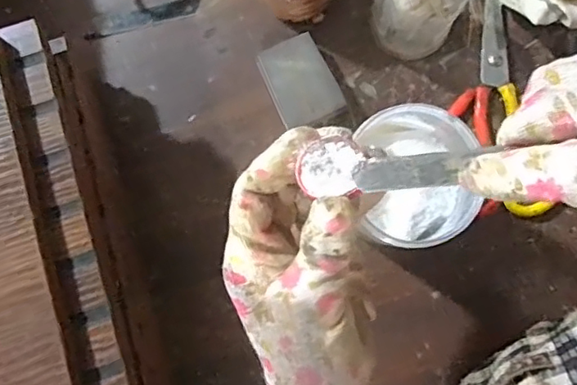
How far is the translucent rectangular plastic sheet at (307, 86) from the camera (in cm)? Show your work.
Edges: (282, 41), (321, 126)
Actual size ≈ 7.7 cm
Size in the image = sqrt((321 - 282)^2 + (126 - 41)^2) = 94 px
Focal length ≈ 570 px
Depth = focal length * actual size / size in the image = 570 * 7.7 / 94 = 46.7 cm
